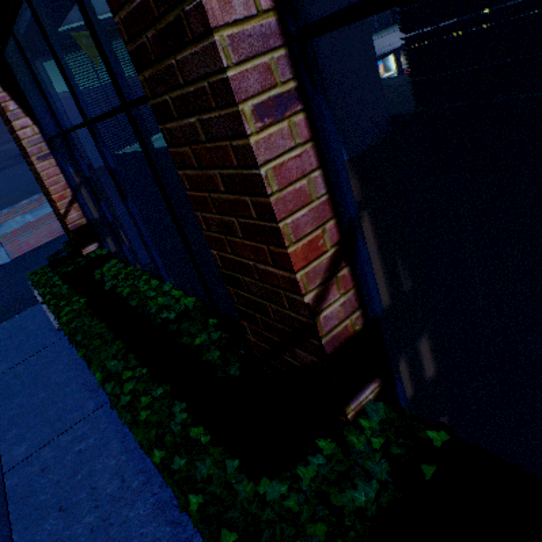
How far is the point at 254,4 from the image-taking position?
140 centimetres

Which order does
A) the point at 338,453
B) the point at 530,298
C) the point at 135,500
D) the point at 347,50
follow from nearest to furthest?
the point at 347,50 → the point at 530,298 → the point at 338,453 → the point at 135,500

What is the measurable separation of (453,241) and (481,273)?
0.18 meters

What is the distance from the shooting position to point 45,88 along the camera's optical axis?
4422 millimetres

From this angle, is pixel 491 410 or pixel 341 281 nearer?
pixel 341 281

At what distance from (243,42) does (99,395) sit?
14.7 feet

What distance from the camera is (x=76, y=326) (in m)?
4.01

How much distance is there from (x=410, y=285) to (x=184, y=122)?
4.31 ft

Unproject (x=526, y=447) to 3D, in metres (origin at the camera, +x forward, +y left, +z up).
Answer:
(2.33, -1.26, -0.88)

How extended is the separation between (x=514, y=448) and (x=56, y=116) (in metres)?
4.95

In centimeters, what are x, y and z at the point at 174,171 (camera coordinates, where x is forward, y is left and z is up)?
(388, 89, 91)

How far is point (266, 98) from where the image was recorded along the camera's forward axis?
150cm

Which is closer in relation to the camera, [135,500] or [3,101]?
[135,500]

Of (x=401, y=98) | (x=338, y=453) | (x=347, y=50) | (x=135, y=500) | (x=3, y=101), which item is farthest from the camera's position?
(x=3, y=101)

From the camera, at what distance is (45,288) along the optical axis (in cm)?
534

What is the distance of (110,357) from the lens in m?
3.29

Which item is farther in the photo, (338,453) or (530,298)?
(338,453)

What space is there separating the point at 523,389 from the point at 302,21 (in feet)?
6.12

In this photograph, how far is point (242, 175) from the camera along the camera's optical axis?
5.41 ft

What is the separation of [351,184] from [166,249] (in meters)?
3.82

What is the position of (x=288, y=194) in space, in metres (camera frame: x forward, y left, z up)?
(1.63, -0.06, 0.29)

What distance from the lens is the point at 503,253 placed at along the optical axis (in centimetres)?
183

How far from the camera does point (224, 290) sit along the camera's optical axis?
4.44 m
